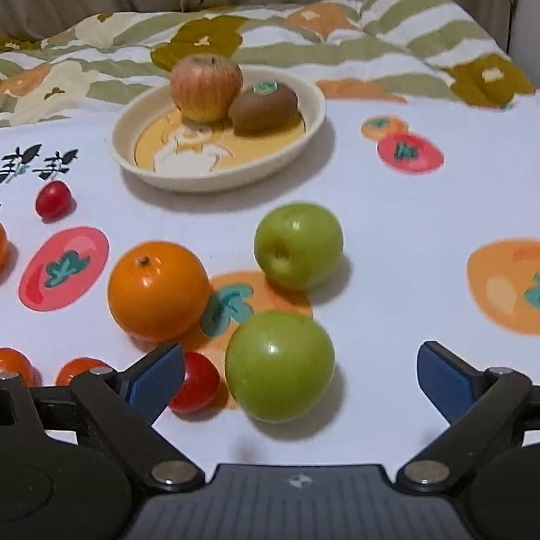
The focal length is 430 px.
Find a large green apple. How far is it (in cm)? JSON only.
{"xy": [280, 355], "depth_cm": 19.2}
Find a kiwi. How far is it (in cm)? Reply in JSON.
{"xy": [268, 105], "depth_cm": 36.4}
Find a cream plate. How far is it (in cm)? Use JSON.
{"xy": [178, 157], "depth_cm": 36.8}
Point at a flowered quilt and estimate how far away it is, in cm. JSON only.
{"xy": [338, 38], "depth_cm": 89.0}
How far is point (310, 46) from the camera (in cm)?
85.7
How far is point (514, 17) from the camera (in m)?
1.158
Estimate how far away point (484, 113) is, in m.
0.413
